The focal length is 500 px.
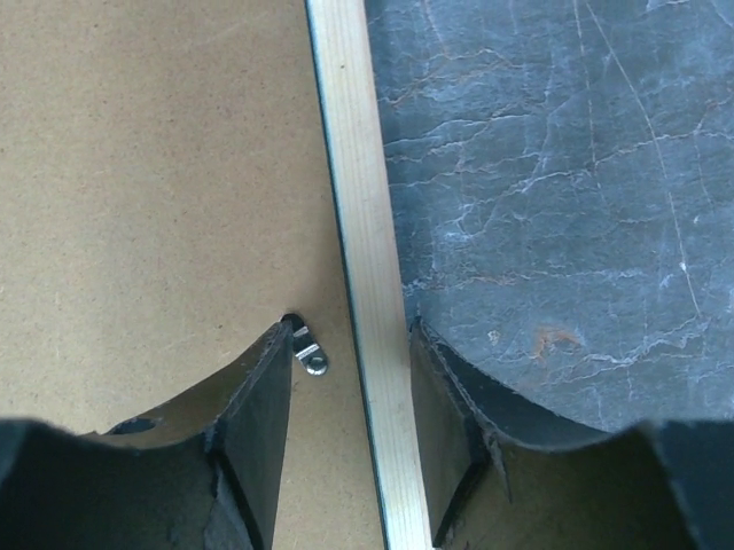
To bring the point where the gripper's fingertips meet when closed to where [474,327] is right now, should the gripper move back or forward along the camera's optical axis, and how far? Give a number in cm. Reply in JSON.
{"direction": "forward", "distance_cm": 2.2}

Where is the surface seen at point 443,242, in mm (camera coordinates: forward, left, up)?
(166, -25, 11)

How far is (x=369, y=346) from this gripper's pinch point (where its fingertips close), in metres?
0.008

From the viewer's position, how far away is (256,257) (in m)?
0.159

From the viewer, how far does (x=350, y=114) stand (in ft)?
0.469

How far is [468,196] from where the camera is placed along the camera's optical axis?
0.540 ft

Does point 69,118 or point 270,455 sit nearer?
point 270,455

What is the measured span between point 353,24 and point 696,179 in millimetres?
128

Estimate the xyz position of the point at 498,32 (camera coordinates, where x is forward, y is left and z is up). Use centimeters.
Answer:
(15.8, -4.2, 7.7)

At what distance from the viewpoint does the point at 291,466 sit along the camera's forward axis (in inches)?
6.73

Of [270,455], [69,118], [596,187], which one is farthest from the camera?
[596,187]

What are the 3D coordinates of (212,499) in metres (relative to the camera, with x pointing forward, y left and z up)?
(0.062, 0.019, -0.028)

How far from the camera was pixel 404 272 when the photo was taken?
0.544 feet

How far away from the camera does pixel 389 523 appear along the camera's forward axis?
16.5 centimetres

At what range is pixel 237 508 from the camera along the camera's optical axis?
0.074 m

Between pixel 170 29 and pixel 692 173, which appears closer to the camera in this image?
pixel 170 29

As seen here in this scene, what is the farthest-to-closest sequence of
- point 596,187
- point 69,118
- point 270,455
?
point 596,187, point 69,118, point 270,455

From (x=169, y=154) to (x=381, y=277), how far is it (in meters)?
0.076

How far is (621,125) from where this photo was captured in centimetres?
16.7

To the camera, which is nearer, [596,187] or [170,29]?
[170,29]

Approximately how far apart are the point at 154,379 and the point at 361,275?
3.05 inches

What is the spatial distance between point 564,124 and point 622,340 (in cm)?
7.9

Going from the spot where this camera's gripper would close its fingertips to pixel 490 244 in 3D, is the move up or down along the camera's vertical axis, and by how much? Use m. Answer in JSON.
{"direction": "up", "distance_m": 0.028}

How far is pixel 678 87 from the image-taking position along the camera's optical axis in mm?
168

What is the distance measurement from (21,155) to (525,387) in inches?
7.06

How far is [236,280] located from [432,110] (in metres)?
0.083

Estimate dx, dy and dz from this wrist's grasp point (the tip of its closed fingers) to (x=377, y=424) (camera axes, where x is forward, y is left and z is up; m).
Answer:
(0.006, -0.008, -0.030)
